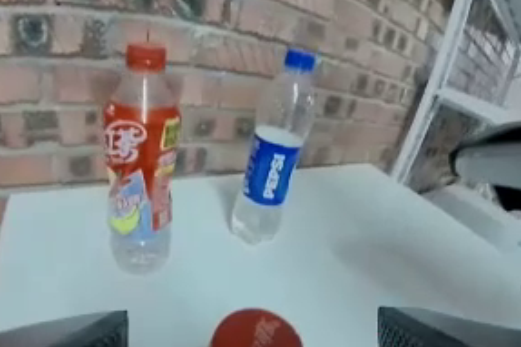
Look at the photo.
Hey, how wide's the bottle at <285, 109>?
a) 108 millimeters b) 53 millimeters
b
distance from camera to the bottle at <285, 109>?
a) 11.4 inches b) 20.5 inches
a
